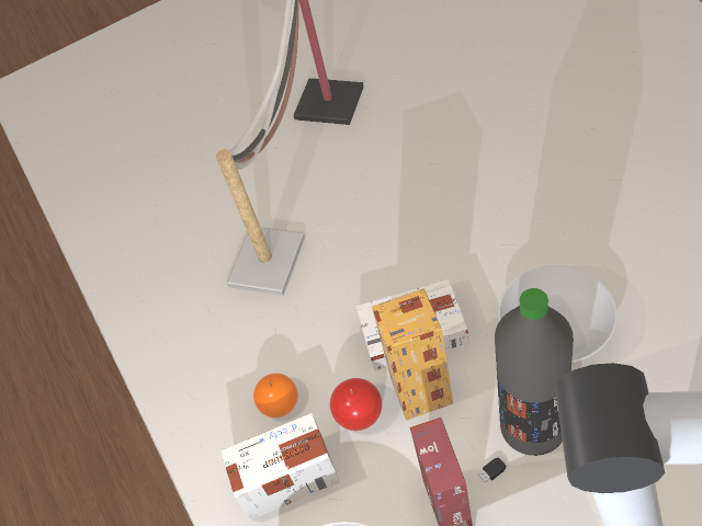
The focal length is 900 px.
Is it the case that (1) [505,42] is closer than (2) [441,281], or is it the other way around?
(2) [441,281]

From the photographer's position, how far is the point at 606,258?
1348mm

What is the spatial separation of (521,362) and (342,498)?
34.5 cm

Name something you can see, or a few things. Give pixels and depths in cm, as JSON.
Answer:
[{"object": "bottle", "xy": [531, 373], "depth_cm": 100.7}, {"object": "box", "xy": [414, 353], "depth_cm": 111.4}, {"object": "plug", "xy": [493, 469], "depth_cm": 117.7}]

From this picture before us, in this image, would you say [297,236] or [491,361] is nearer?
[491,361]

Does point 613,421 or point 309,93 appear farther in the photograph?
point 309,93

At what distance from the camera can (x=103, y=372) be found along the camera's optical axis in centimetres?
234.5

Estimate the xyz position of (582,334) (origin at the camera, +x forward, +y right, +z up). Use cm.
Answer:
(127.6, 32.7, -10.1)

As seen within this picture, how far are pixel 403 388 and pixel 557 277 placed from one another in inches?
11.95

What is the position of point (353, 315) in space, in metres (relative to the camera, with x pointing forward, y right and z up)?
(1.362, 0.004, -0.078)

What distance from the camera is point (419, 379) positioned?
46.06 inches

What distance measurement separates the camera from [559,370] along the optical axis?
3.340 ft

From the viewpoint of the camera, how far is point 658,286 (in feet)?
4.29

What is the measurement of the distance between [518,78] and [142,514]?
1.30m

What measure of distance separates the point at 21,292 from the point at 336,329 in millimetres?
1498

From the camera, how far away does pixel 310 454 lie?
115.0 cm

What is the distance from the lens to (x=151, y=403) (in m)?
1.33

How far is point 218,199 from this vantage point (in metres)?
1.54
